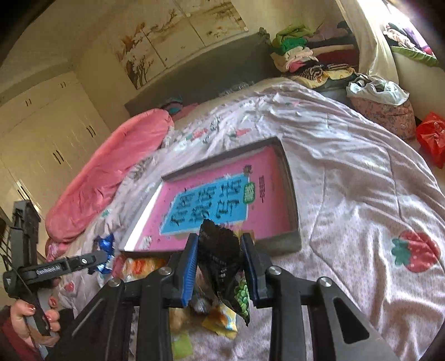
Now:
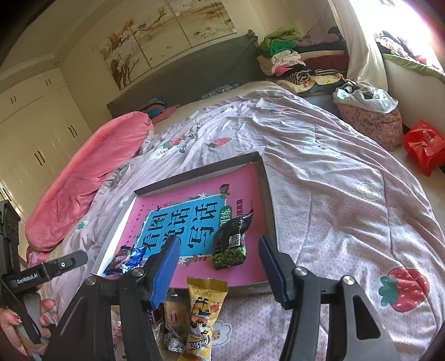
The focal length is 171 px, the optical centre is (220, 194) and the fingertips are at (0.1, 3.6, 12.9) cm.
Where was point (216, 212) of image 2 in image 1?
[241, 187]
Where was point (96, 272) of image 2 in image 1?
[123, 249]
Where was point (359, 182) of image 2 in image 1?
[367, 158]
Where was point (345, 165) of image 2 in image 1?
[354, 145]
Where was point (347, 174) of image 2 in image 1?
[356, 152]
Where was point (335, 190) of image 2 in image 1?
[345, 165]
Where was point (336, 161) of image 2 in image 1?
[347, 142]
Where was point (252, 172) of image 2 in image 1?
[272, 154]
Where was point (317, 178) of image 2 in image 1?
[329, 156]
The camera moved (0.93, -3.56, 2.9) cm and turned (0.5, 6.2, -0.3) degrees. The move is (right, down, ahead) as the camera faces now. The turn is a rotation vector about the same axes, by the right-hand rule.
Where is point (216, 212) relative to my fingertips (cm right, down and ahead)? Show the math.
In image 1: (241, 187)
Lens distortion: small
Without the rotation = (241, 187) rotated by (-0.5, -6.2, 0.3) degrees = (222, 189)
Parallax in y = 189 - 212 = -23 px
Pixels from centre = 189 - 194 = -5 px
Depth = (focal length × move down - pixels from centre × move ahead) / parallax = (171 × (-3.56) - (-5) × 2.9) / (-23) = (-608.76 - (-14.5)) / (-23) = -594.26 / (-23) = 25.8 cm
Right of the camera = (x - centre x) × depth / focal length = (216 - 220) × 25.8 / 171 = -0.6 cm
Down from the camera = (y - centre y) × depth / focal length = (212 - 194) × 25.8 / 171 = 2.7 cm
From the fingertips = (right, down, depth) - fingertips = (-0.6, 2.7, 25.8) - (0.1, 3.6, 12.9) = (-0.7, -0.9, 12.9) cm
If I closed now, would that point be between the fingertips? no
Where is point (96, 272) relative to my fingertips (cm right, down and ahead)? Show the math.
In image 1: (123, 249)
Lens distortion: too large to triangulate
Depth by eye ≈ 22.3 cm
Right of the camera ≈ -22.4 cm
Down from the camera ≈ 14.1 cm
From the fingertips = (right, down, depth) - fingertips = (-22.4, 14.1, 22.3) - (0.1, 3.6, 12.9) = (-22.5, 10.5, 9.4) cm
If I closed now, would that point be between the fingertips? no
